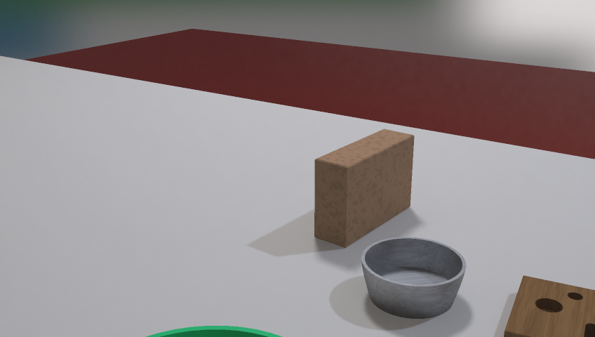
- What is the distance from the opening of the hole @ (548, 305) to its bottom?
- 7 mm
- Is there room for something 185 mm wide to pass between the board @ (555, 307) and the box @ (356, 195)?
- no
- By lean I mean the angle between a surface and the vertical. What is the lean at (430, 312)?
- 15 degrees
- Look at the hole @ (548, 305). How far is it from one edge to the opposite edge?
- 14 mm
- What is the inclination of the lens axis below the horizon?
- 20 degrees
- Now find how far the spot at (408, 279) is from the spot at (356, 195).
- 70 mm
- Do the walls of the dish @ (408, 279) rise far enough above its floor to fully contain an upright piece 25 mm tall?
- no
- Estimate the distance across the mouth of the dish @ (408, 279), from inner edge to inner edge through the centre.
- 53 mm
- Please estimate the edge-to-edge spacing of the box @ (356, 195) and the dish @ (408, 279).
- 38 mm
